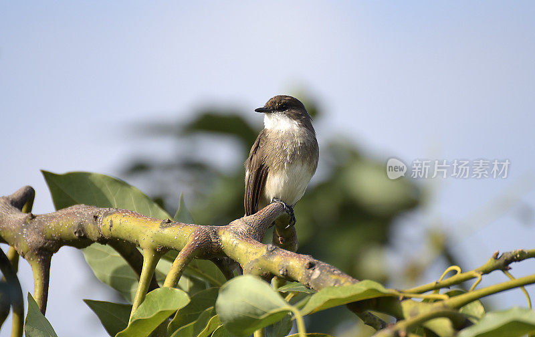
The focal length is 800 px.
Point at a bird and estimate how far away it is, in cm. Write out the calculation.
Position in the image: (281, 156)
Edges: (257, 211), (294, 97)
Span in the image = √((294 - 257)² + (211 - 97)²) = 120 px
Real span ≈ 11.5 cm
Distance = focal length · real span / span in the image = 800 · 11.5 / 120 = 76.7 cm
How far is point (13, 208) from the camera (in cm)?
48.6
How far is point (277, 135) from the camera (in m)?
0.784
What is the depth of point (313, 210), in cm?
76.4
